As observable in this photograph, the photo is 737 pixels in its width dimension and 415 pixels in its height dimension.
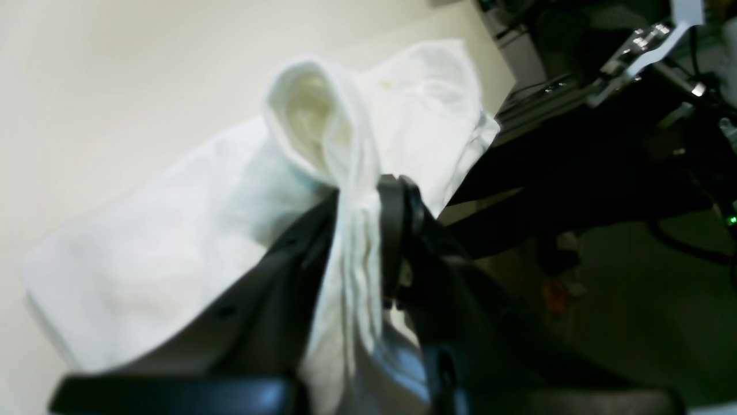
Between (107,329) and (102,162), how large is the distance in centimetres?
9.5

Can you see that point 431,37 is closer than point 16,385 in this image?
No

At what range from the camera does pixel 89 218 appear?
0.537 ft

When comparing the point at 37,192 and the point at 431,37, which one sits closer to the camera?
the point at 37,192

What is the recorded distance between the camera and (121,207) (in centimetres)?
17.0

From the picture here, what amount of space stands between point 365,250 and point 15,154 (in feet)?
0.643

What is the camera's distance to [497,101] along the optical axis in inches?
20.76

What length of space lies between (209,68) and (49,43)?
8.6 centimetres

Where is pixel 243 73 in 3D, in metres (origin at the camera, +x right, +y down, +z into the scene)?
(-0.104, -0.109, 0.248)

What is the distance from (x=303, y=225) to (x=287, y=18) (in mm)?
274

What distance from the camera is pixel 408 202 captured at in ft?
0.329

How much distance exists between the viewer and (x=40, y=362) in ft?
0.468

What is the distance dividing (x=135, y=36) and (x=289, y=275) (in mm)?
232

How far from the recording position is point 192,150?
20.6 cm

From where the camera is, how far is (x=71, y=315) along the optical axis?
0.148 m

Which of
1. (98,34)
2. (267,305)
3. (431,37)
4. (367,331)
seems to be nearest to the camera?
(267,305)

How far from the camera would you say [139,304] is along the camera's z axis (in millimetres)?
149

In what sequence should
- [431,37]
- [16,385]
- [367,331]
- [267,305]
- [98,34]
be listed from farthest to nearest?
1. [431,37]
2. [98,34]
3. [16,385]
4. [367,331]
5. [267,305]

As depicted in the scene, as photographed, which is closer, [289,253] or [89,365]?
[289,253]

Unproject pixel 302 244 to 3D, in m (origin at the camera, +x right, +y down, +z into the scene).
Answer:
(-0.019, 0.009, 0.083)

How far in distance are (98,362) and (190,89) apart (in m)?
0.173

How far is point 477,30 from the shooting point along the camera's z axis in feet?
1.803

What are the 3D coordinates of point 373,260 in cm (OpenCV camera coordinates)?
(0.0, 1.5, 9.4)
